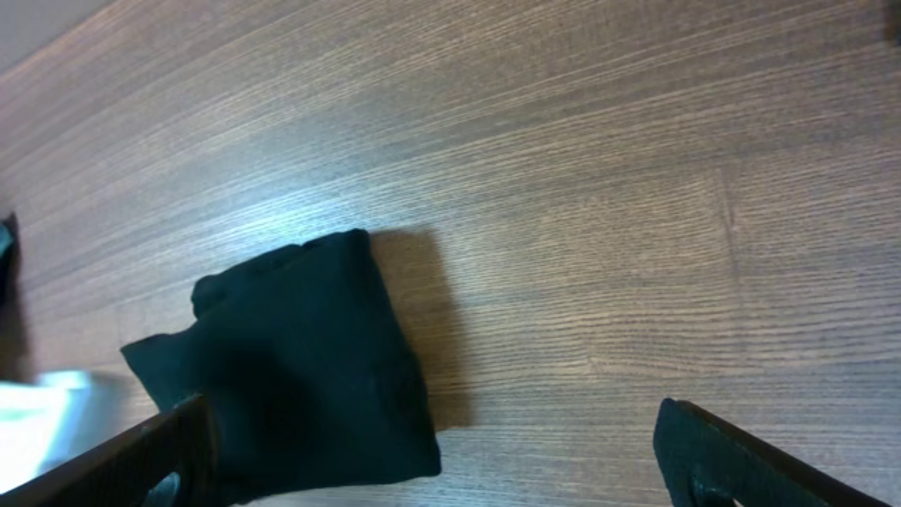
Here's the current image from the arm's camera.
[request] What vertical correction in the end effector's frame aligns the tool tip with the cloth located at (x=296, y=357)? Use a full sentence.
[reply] For the arm to point straight at the cloth located at (x=296, y=357), its up/down shift in gripper coordinates is 10.3 cm down.
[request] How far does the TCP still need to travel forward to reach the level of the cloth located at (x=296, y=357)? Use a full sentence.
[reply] The approach depth from the fingertips to the cloth located at (x=296, y=357) is about 15.4 cm.
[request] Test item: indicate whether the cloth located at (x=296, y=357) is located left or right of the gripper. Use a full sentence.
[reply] To bring the tool in line with the cloth located at (x=296, y=357), nudge it left.
